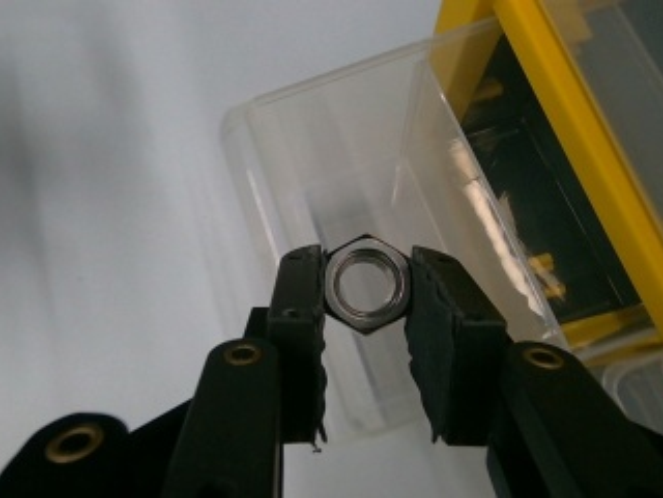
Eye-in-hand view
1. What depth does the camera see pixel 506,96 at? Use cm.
22.2
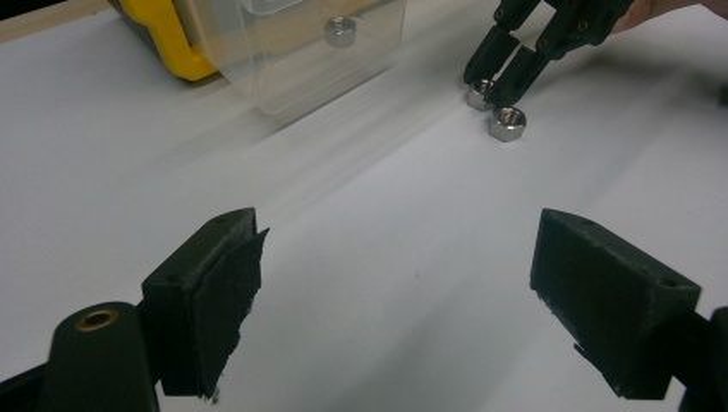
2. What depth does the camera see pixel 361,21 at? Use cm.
23.8
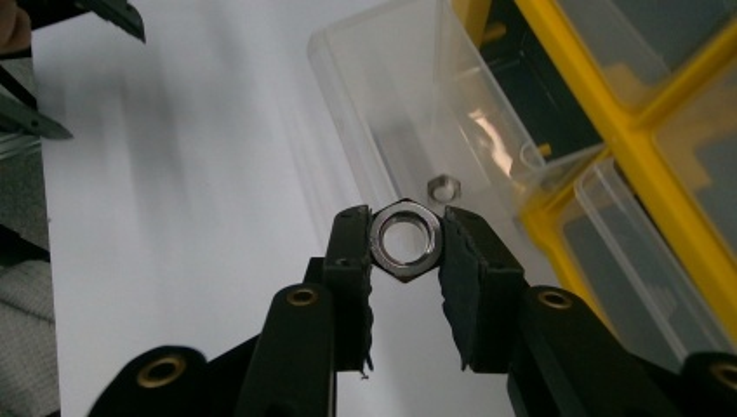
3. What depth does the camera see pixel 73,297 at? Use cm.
27.4
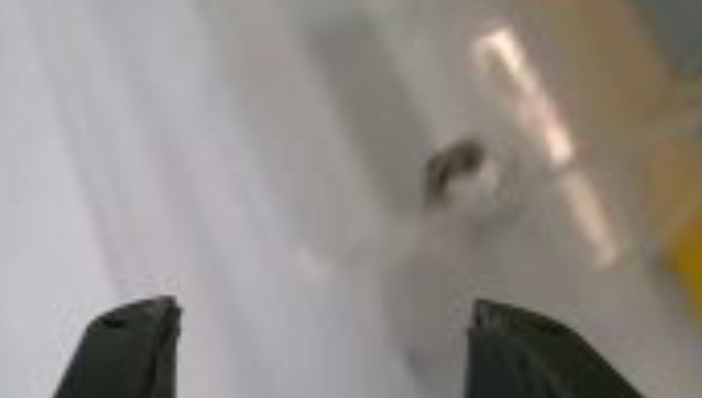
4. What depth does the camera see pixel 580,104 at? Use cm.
25.7
